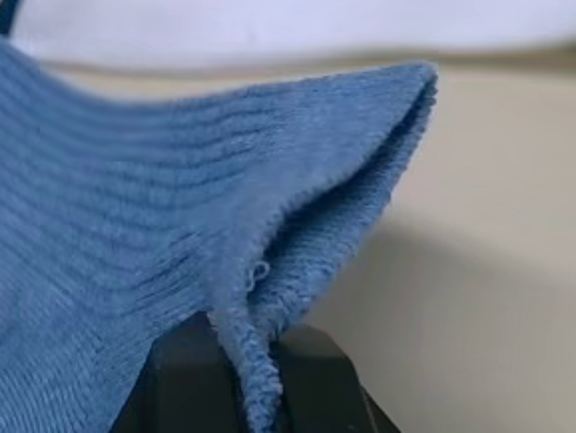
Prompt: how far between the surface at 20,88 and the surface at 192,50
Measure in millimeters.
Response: Close to 42 millimeters.

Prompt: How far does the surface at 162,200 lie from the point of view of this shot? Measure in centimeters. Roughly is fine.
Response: About 13 centimeters.

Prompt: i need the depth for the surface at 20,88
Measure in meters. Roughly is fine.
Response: The surface at 20,88 sits about 0.16 meters away.

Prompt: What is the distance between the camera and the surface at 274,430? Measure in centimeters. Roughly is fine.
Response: It's about 7 centimeters away.

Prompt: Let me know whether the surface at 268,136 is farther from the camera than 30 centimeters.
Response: Nope.

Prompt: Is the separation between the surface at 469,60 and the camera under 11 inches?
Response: Yep.

